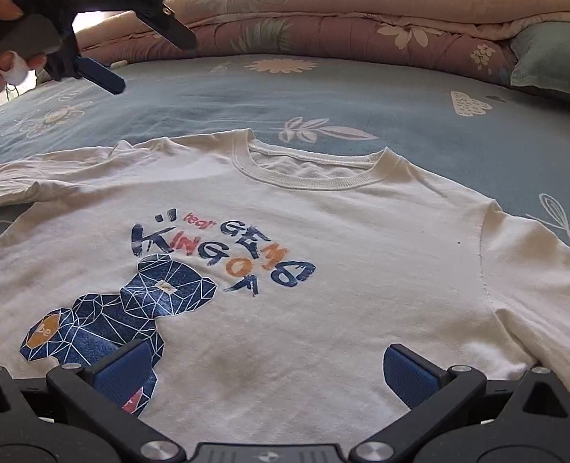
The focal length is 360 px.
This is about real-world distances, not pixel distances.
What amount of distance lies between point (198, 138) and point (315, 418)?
33.9cm

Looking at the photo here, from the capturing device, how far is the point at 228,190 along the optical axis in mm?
313

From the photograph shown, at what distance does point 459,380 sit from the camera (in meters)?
0.080

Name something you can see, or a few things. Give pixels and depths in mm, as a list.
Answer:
- white long-sleeved T-shirt [329,307]: 202 mm

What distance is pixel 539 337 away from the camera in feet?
0.511

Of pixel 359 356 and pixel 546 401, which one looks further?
pixel 359 356

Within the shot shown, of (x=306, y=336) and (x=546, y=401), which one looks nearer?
(x=546, y=401)

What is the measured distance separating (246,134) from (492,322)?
0.309 metres

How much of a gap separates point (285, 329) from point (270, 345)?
13 millimetres

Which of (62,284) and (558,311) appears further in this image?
(62,284)

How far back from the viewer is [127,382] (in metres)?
0.105

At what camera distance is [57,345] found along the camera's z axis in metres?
0.180

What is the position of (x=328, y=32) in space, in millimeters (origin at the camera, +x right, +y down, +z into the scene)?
(106, -473, 768)

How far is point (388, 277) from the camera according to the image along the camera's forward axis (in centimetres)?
21.5

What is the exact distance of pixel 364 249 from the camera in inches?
9.36

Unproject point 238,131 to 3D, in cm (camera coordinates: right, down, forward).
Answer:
(-5.1, -11.2, 39.8)

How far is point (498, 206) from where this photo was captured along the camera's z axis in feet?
0.870

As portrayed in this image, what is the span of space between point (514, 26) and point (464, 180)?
626mm
